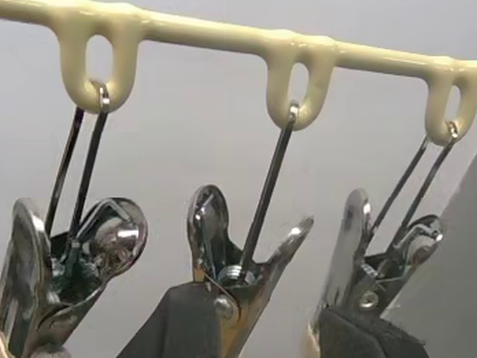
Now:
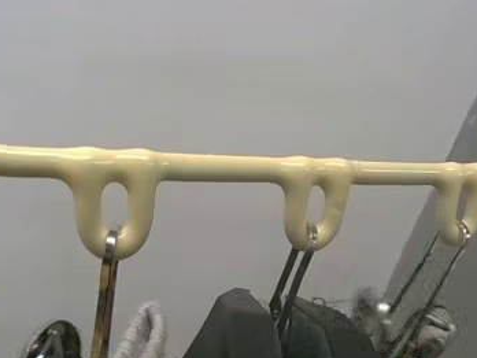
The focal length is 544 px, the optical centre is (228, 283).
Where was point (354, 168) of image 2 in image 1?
moved
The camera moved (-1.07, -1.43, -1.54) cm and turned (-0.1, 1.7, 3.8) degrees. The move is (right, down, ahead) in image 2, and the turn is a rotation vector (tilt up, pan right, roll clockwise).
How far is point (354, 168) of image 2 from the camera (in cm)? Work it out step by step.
Match in image 1: it moved, so can't triangulate
Depth ≈ 13.0 cm
